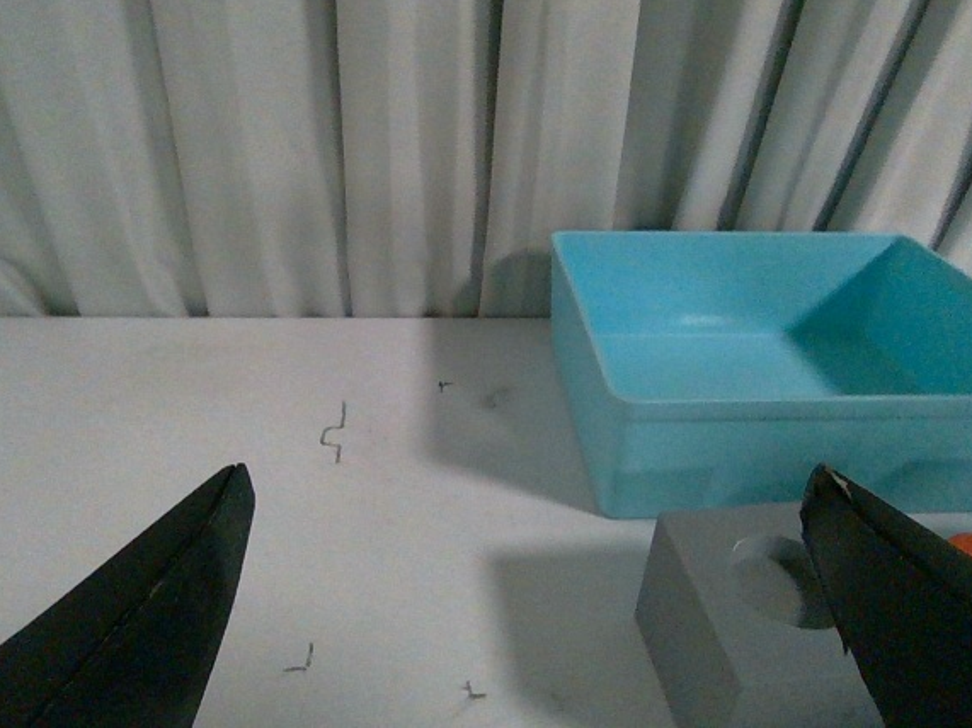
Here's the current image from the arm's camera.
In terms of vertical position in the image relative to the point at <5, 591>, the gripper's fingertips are further up.
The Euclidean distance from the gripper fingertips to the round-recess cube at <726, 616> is 8.9in.
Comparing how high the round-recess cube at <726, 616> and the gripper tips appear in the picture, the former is lower.
